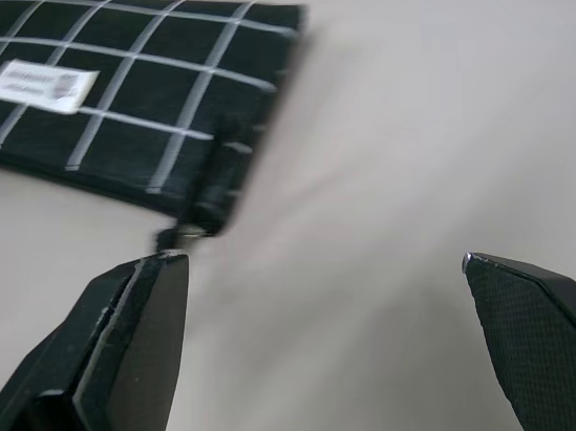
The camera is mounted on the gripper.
1. The spot at pixel [171, 113] and the spot at pixel [378, 263]: distance? (Unit: inches)
4 inches.
2. What is the true 3D distance from the spot at pixel [237, 181] to the spot at pixel [14, 174]? (Unit: inches)
4 inches.
3. From where this photo was taken, how far away is the spot at pixel [237, 181]? (Unit: inches)
7 inches.
4. How much distance separates the camera from the spot at pixel [171, 113]? (Unit: inches)
7 inches.
5. What's the camera depth reading for the spot at pixel [316, 352]? (Unit: inches)
5 inches.
6. Estimate the camera's range to the spot at pixel [235, 168]. (Unit: inches)
7 inches.
